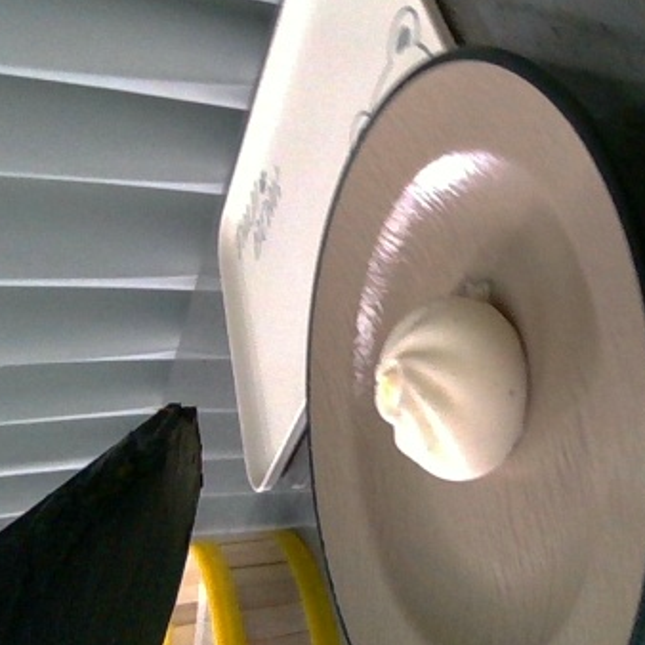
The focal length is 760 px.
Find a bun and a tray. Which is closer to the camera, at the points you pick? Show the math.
Bun: at (455, 380), depth ≈ 22.5 cm
Tray: at (313, 115), depth ≈ 50.4 cm
Compare the depths: 22.5 < 50.4
Closer: bun
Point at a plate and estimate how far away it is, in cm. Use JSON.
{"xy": [554, 592], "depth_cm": 21.3}
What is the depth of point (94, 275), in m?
0.814
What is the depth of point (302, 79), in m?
0.532
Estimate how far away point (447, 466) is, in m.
0.234
